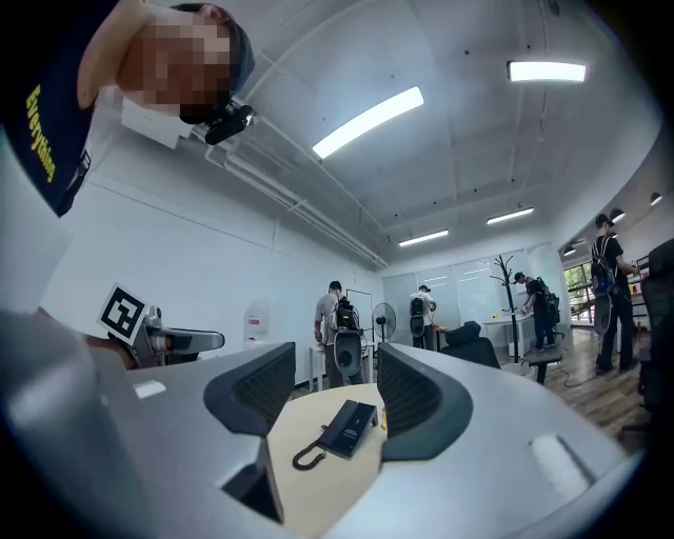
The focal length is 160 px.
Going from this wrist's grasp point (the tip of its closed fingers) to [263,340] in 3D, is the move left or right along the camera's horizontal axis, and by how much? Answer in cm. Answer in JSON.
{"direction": "left", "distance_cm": 84.8}

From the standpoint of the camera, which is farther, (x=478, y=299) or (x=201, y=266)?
(x=478, y=299)

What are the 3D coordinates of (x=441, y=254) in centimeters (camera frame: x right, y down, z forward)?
(314.3, -35.7, 422.1)

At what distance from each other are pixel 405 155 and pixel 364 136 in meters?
0.850

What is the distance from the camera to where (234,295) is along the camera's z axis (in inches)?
68.79

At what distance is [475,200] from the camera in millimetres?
2967

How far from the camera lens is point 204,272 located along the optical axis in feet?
4.979

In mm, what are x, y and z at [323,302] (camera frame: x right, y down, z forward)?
(-153, 453, 1940)

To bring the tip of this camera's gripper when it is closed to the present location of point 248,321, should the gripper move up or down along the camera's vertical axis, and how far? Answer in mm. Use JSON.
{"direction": "down", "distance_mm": 610}

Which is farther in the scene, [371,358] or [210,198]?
[371,358]

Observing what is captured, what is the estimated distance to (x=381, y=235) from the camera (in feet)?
15.750

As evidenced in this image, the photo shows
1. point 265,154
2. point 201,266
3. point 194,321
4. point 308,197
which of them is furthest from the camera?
point 308,197

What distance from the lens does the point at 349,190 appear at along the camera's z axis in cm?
323.9

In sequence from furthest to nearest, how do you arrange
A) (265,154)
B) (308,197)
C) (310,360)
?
(308,197) → (310,360) → (265,154)

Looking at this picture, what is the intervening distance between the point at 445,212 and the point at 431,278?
6.246 feet

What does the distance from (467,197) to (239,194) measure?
15.888ft

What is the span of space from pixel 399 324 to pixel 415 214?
10.482 feet

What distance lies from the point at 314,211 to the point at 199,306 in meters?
2.014

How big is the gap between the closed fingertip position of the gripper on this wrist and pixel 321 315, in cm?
194.0

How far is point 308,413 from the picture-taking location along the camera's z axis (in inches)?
21.35

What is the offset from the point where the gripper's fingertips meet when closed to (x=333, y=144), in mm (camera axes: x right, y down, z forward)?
(-22, -1310, 1303)

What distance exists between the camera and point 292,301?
2.434 meters

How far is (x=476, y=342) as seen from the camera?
36.94 inches

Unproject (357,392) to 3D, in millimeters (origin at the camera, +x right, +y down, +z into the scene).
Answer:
(119, 699, 743)

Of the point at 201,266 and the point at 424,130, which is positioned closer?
the point at 201,266

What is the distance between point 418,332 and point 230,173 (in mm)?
4448

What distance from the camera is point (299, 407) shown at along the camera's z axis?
577 mm
